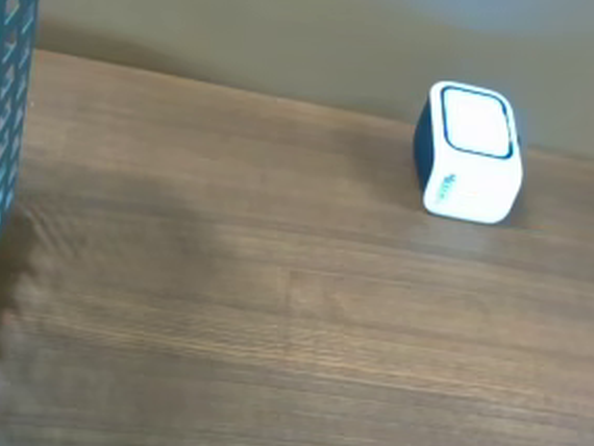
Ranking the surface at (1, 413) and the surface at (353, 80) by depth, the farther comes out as the surface at (353, 80).
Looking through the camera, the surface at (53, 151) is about 59.7 cm away.
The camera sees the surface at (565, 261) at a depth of 65.4 cm.
